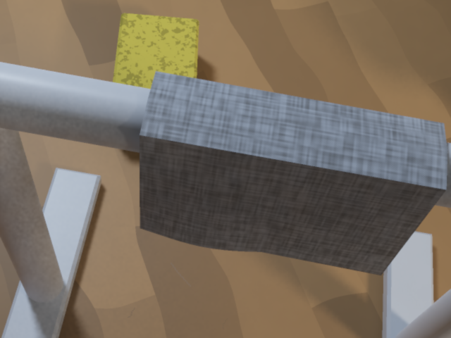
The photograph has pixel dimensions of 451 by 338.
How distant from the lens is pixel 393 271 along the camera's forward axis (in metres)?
0.420

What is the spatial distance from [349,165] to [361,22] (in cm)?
35.8

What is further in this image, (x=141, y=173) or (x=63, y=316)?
(x=63, y=316)

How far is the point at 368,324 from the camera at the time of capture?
413 mm

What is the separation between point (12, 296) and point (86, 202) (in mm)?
72

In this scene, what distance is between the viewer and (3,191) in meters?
0.267

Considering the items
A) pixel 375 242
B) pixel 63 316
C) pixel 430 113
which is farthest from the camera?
pixel 430 113

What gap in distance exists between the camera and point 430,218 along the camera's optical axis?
0.456 metres

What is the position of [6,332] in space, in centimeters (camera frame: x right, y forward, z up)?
(-12.5, 37.5, -9.4)

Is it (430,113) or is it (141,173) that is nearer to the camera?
(141,173)

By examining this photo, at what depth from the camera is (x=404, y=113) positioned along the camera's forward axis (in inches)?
19.67

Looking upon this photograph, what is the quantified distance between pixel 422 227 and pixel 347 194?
25.0 centimetres

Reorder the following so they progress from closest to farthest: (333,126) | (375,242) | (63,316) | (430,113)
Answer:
(333,126)
(375,242)
(63,316)
(430,113)

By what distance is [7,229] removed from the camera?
29.7cm

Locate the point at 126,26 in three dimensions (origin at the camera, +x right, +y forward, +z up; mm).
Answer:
(-70, 464, 101)

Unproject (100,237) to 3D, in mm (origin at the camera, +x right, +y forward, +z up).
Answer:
(-81, 423, -44)

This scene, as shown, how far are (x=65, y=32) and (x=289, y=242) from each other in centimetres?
31.7

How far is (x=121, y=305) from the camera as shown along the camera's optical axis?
402 millimetres

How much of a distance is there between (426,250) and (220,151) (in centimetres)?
26.3

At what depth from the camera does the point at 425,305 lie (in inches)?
16.16

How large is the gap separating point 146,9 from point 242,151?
343 mm

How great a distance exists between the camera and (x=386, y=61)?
52.4cm
